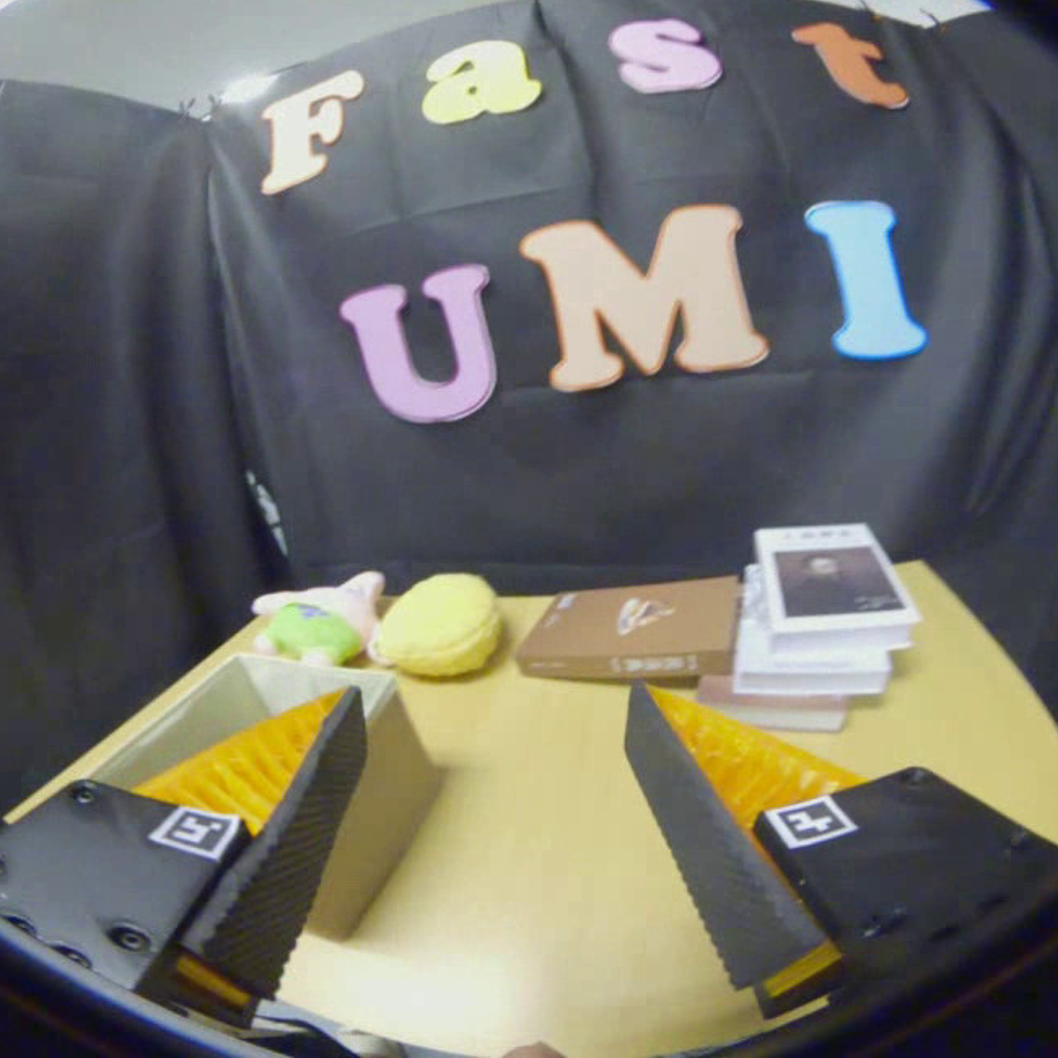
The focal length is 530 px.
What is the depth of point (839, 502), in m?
0.789
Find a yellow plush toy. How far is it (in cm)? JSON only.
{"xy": [443, 624], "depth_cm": 65.4}
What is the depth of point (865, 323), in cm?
67.7
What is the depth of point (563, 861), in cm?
36.1
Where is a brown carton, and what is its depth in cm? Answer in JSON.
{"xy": [630, 632], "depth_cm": 62.2}
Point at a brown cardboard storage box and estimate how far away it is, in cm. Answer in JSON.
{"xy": [254, 686], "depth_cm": 48.7}
